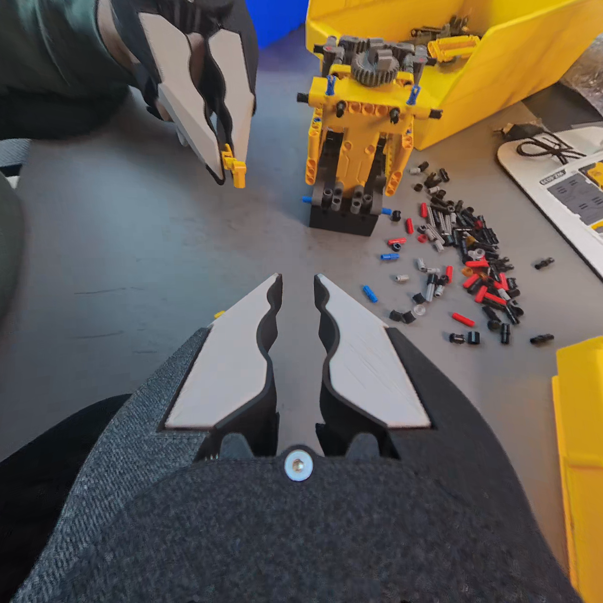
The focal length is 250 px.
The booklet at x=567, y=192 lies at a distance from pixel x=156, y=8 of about 0.374 m.
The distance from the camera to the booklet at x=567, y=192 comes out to 0.249 m.
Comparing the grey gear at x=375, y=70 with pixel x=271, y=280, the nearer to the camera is pixel x=271, y=280.
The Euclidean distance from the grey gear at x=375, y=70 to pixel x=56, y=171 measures 0.304 m.
